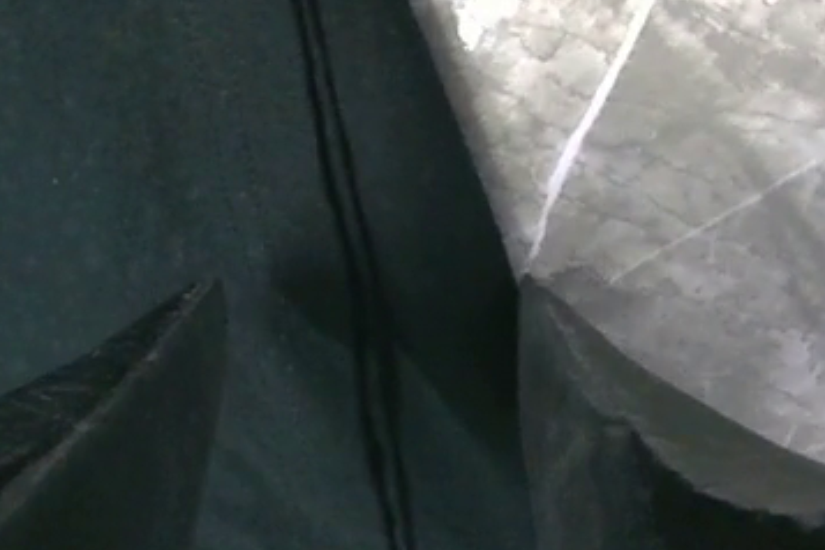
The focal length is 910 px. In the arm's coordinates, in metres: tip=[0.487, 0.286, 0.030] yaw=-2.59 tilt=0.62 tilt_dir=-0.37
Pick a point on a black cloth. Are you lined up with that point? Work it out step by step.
Black cloth: at (28, 31)
Spot straight below the gripper: (378, 290)
Error right in the image ≈ -0.065 m
Error up in the image ≈ 0.039 m
Image right, in the arm's axes = (cos(yaw), sin(yaw)) = (cos(-2.59), sin(-2.59)) = (-0.852, -0.524)
Image up, in the arm's axes = (-sin(yaw), cos(yaw)) = (0.524, -0.852)
Move = error right * image right + error up * image up = -0.065 * (-0.852, -0.524) + 0.039 * (0.524, -0.852) = (0.076, 0.001) m
New position = tip + move = (0.487, 0.286) + (0.076, 0.001) = (0.563, 0.287) m
Distance to move = sqrt(0.076^2 + 0.001^2) = 0.076 m
Lined up (within 0.02 m)? 0.076 >= 0.02, so no
